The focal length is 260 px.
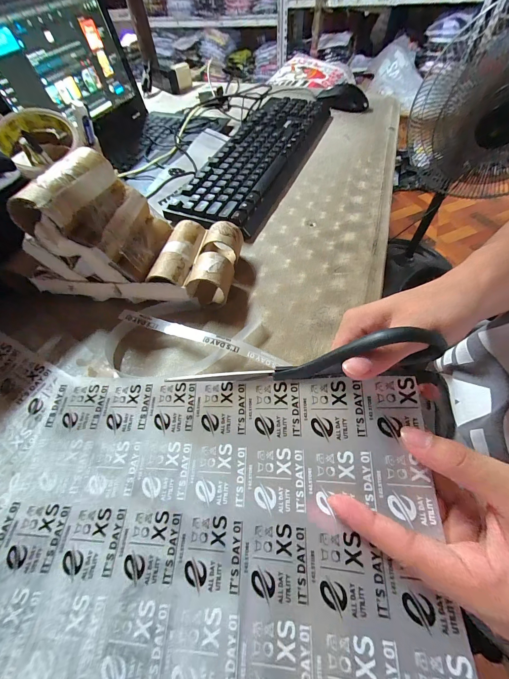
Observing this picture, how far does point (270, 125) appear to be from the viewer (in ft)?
1.65

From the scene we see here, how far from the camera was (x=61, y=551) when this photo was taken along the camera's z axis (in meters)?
0.17

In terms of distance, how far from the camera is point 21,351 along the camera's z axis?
0.833ft

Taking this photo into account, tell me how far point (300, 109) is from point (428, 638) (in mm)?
744

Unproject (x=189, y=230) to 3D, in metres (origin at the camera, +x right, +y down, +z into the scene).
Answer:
(-0.076, -0.127, 0.307)

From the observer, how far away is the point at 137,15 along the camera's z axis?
65.9 centimetres

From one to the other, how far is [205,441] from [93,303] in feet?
0.72

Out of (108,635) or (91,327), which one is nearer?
(108,635)

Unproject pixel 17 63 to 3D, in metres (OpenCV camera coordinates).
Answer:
(-0.356, -0.415, 0.396)

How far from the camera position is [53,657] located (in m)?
0.15

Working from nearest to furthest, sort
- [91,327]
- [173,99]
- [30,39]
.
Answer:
[91,327], [30,39], [173,99]

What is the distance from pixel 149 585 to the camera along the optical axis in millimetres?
160

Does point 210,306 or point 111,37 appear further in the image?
point 111,37

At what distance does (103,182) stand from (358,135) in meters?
0.51

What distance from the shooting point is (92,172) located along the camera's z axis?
9.95 inches

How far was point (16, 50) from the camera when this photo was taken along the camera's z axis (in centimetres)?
39.2

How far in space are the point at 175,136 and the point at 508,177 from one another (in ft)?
3.27

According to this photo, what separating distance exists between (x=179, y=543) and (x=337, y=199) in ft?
1.48

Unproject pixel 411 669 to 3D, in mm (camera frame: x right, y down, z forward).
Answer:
(76, 160, 127)

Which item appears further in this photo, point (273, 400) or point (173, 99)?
point (173, 99)

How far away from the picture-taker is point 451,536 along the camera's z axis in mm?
147

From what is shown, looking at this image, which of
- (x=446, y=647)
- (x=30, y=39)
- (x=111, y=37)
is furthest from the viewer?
(x=111, y=37)

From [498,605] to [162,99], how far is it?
1010mm
